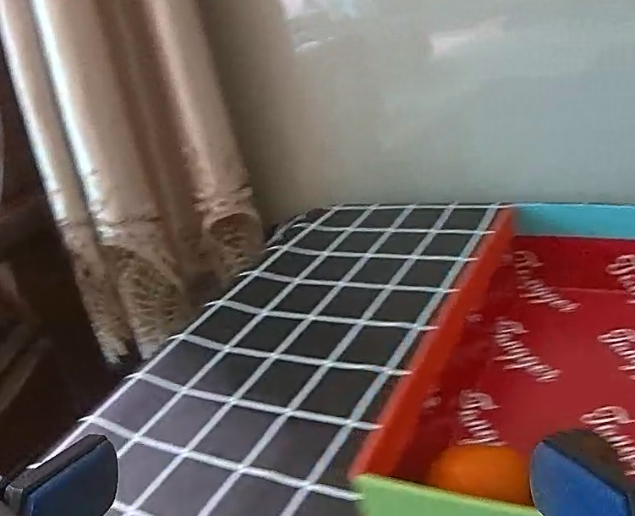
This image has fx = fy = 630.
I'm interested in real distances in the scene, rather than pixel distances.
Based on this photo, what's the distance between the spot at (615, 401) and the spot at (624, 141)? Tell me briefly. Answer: It comes to 29.0 centimeters.
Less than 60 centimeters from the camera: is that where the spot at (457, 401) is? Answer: yes
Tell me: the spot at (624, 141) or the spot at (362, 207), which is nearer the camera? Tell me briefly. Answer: The spot at (624, 141) is in front.
